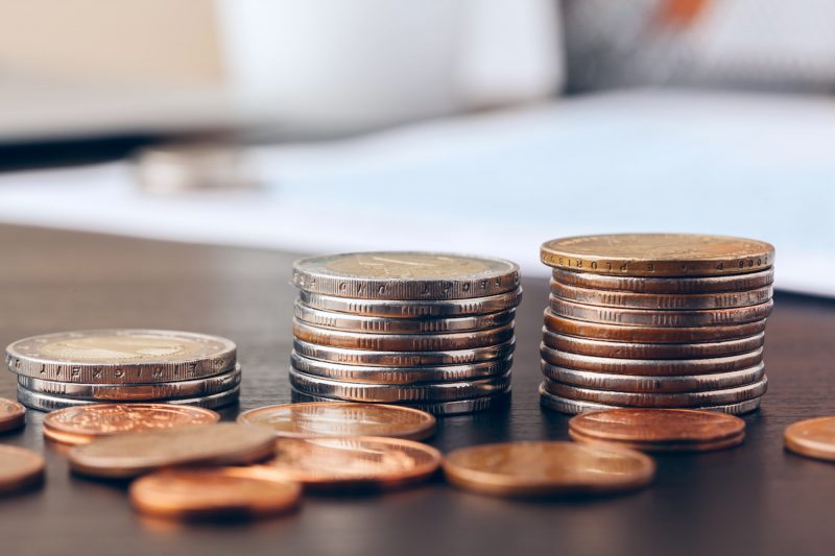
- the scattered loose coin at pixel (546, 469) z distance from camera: 8in
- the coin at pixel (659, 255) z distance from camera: 9in
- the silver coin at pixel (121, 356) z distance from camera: 10in
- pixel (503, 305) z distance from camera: 10in
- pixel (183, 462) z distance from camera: 8in
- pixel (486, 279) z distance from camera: 9in
